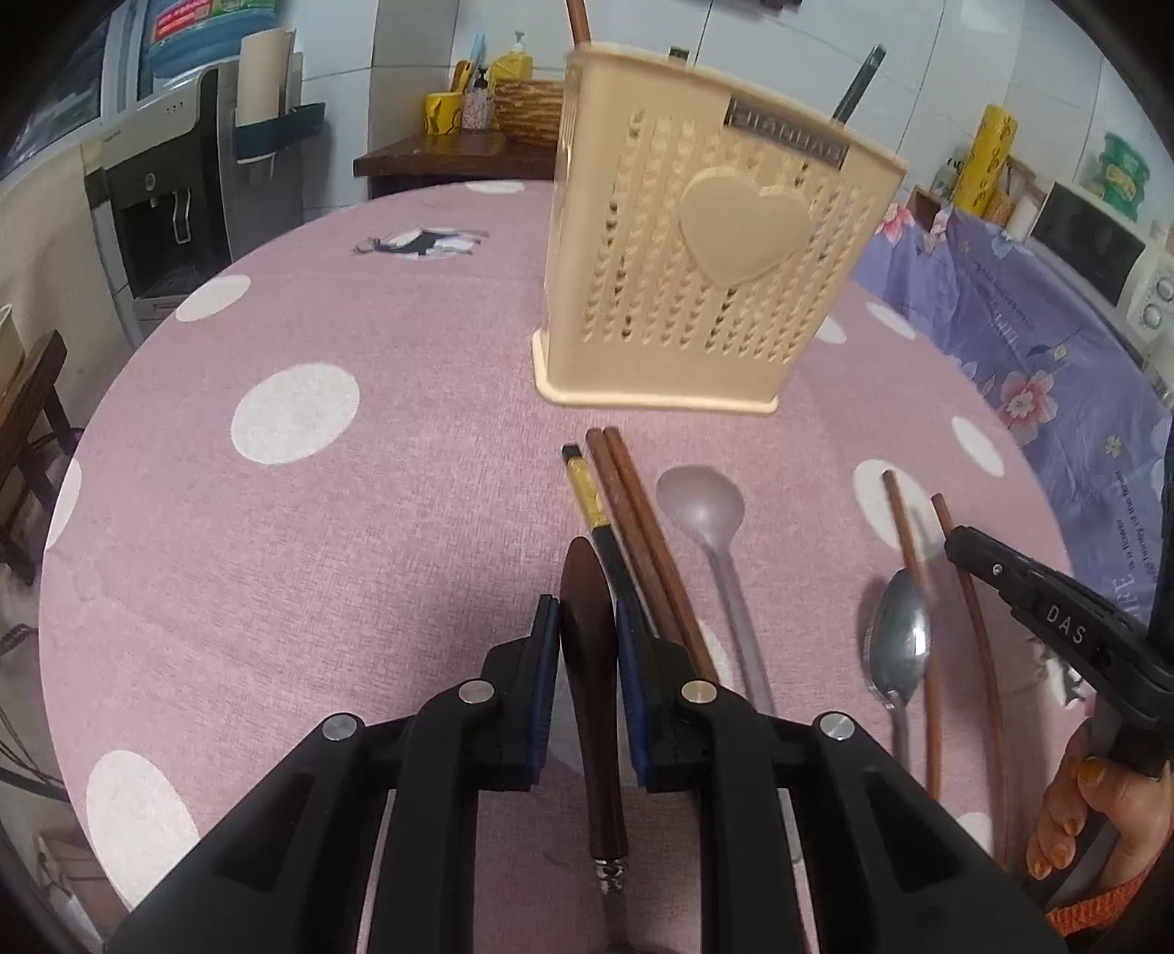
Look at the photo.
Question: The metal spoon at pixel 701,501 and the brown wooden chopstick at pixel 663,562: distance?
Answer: ~3.8 centimeters

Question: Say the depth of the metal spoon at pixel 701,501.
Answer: The depth is 18.3 centimeters.

